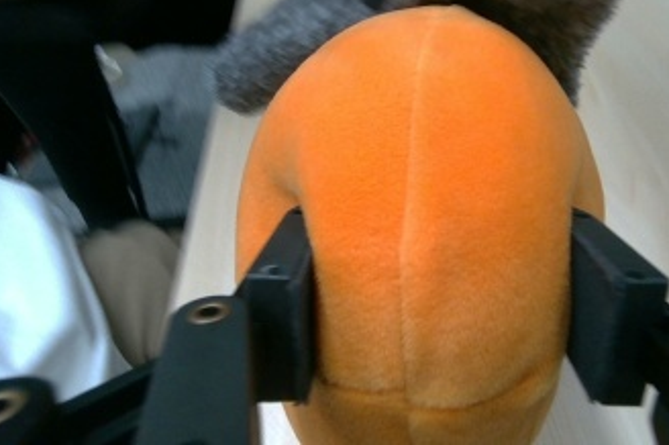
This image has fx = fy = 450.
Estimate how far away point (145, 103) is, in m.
1.400
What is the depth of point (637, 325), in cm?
7.0
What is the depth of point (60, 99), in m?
0.357
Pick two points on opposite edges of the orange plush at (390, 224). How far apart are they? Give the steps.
Physical size: about 7.3 cm
Endpoints: (239, 226), (569, 223)
Size in the image = sqrt((569 - 239)^2 + (226 - 223)^2) = 330 px
